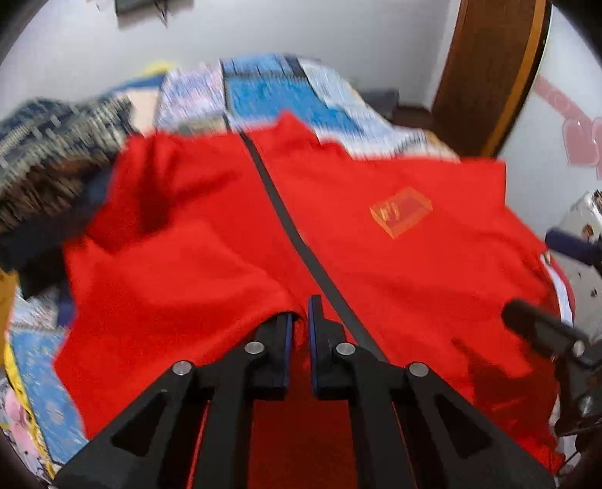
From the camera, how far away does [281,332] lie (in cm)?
8.8

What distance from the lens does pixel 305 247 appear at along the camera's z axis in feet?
0.648

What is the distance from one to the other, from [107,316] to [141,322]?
3.4cm

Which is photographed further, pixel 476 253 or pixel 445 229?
pixel 445 229

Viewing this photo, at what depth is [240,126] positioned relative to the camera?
0.997ft

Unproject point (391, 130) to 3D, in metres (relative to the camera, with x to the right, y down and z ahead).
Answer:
(0.189, -0.236, 0.423)

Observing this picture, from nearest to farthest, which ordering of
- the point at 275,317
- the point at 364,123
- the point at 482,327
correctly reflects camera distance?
the point at 275,317 < the point at 482,327 < the point at 364,123

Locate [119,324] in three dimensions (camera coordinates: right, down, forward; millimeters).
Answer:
(-123, 54, 118)

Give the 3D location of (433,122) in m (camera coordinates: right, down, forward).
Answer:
(1.175, -1.082, 1.640)

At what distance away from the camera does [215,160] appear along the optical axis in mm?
236

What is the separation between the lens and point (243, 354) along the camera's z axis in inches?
2.79

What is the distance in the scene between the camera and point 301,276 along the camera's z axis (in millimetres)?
180

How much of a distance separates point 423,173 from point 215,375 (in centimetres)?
30.2

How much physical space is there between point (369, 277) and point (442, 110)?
2.145 meters

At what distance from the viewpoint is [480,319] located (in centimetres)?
13.6

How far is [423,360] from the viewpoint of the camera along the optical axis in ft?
0.422

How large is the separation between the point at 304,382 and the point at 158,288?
105 mm

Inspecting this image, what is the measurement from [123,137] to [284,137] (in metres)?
0.195

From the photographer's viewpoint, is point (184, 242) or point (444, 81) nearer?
point (184, 242)

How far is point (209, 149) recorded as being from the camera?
0.242m

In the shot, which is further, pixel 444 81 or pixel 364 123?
pixel 444 81

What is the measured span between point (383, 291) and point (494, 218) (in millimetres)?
170

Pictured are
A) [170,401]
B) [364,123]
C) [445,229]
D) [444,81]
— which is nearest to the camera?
[170,401]
